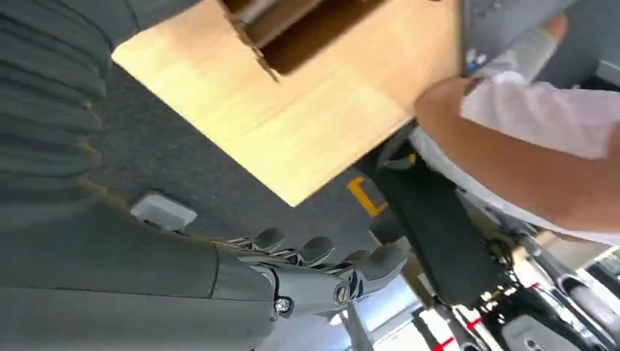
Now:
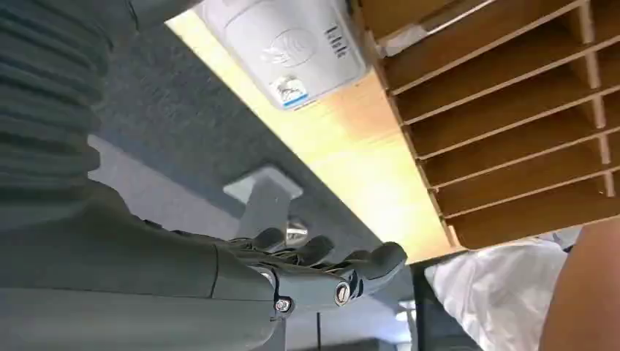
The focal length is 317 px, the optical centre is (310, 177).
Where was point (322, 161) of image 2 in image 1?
[163, 82]
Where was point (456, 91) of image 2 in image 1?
out of view
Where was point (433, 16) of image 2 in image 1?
out of view
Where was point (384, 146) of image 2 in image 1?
[218, 56]
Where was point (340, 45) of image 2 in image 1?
out of view
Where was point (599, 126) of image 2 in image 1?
out of view
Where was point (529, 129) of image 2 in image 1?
out of view
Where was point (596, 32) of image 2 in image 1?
out of view
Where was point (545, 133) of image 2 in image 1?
out of view
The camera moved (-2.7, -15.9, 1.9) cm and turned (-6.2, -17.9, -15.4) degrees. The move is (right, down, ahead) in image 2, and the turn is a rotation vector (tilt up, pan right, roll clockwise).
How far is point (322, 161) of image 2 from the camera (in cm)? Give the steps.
In image 1: (163, 82)
Lens distortion: small
Corrected for the turn = (163, 82) rotated by (6.2, 17.9, 15.4) degrees = (299, 30)
Shift in y = 30 - 161 = -131 px
Pixels from centre = 30 - 177 = -147 px
Depth = (focal length * move down - pixels from centre * move ahead) / shift = (317 * (-15.9) - (-147) * 1.9) / (-131) = (-5040.3 - (-279.3)) / (-131) = -4761 / (-131) = 36.3 cm
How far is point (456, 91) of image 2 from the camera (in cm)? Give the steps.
In image 1: out of view, so can't triangulate
Depth by eye ~ 19.2 cm
